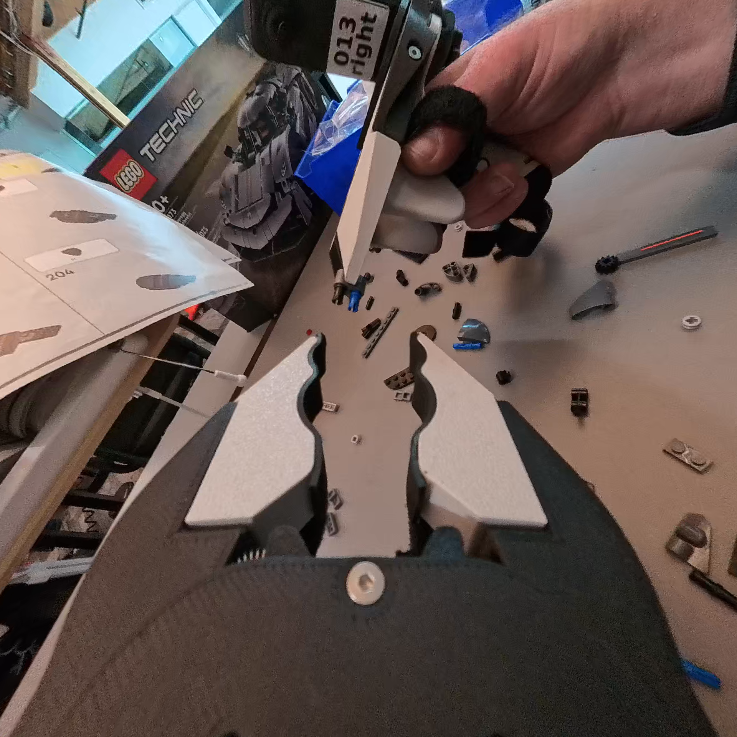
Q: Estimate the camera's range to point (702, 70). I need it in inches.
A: 5.8 in
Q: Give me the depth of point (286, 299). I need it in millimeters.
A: 512 mm
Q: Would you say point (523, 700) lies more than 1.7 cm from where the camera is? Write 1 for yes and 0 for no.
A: 1
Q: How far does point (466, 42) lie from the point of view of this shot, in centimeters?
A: 41.0 cm
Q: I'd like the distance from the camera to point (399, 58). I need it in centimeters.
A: 13.2 cm
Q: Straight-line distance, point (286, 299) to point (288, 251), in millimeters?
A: 78 mm
